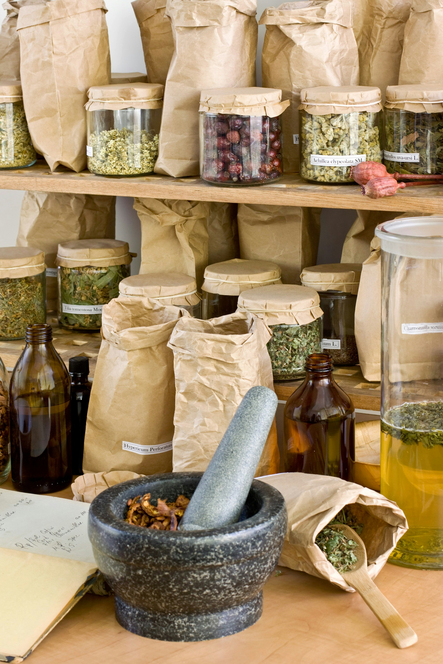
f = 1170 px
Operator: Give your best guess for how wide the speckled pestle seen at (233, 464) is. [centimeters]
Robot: About 3 cm
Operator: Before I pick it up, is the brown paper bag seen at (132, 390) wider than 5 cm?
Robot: Yes
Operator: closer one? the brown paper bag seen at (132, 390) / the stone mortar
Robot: The stone mortar
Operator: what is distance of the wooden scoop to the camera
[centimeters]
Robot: About 91 cm
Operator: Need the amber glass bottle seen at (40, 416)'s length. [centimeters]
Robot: About 16 cm
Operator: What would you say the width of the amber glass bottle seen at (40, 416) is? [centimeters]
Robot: About 6 cm
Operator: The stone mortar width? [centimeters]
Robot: About 13 cm
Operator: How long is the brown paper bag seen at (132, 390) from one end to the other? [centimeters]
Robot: About 16 cm
